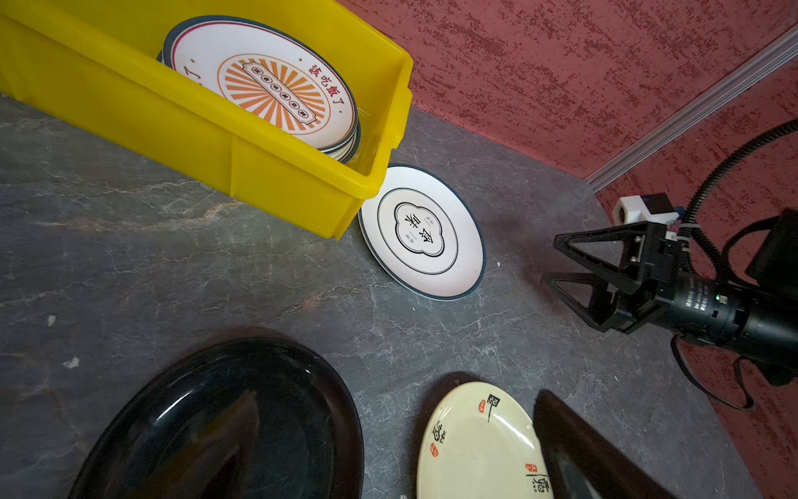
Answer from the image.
- To keep the part of the yellow plastic bin at (79, 49) in view, which half of the photo should you cover, the left or right?
- Right
- Going by the picture, should the yellow plastic bin at (79, 49) be shifted right or left to make it less off-centre?
- Right
